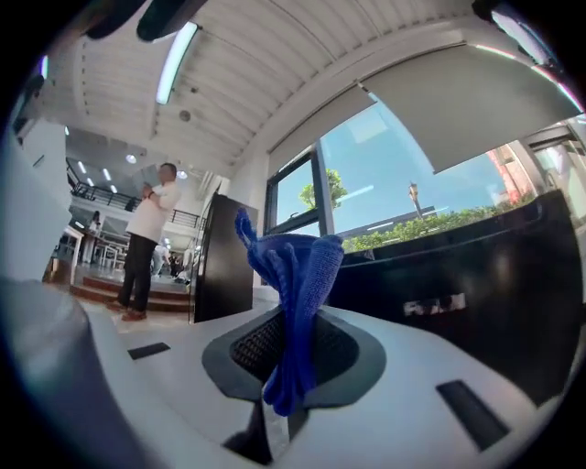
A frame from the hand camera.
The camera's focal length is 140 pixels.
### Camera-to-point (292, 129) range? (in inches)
About 72 inches.

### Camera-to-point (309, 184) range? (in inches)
About 59 inches.

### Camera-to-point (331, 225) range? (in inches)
About 45 inches.

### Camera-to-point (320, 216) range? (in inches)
About 47 inches.

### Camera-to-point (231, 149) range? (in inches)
About 96 inches.

